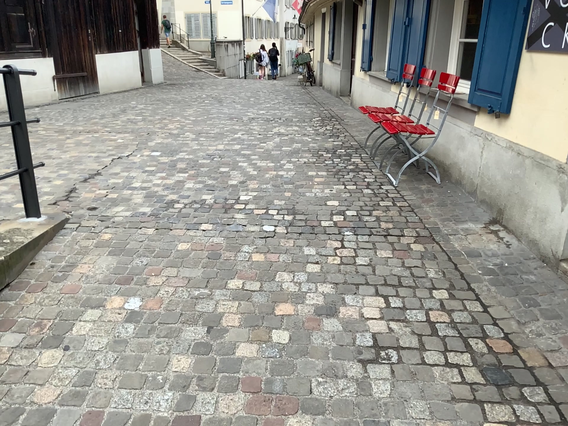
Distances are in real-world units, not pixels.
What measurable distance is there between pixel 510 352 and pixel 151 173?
11.2 ft

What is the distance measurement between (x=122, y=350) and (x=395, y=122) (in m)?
3.01

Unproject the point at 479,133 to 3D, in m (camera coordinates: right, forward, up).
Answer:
(1.49, 3.51, 0.60)

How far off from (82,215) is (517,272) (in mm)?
2899

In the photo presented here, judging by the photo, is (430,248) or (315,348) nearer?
(315,348)

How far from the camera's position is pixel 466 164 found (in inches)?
146

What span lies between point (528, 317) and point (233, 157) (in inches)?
132

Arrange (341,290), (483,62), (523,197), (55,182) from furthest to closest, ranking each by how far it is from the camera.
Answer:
(55,182) > (483,62) > (523,197) > (341,290)

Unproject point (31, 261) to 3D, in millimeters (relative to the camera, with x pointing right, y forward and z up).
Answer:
(-1454, 2762, -285)

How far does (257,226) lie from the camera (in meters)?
3.28

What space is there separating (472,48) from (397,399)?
2.84 metres

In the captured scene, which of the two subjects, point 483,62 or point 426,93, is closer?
point 483,62

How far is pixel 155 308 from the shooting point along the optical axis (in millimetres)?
2348

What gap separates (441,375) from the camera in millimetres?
1935

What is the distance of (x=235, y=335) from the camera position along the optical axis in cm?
217

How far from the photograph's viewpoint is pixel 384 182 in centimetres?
418

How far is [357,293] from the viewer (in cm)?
250

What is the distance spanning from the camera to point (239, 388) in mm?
1864

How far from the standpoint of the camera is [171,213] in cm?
349

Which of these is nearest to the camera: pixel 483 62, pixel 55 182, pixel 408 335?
pixel 408 335

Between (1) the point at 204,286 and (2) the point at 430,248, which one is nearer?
(1) the point at 204,286

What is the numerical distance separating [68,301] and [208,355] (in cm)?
86

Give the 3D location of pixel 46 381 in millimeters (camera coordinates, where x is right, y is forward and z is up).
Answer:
(-923, 1869, -668)
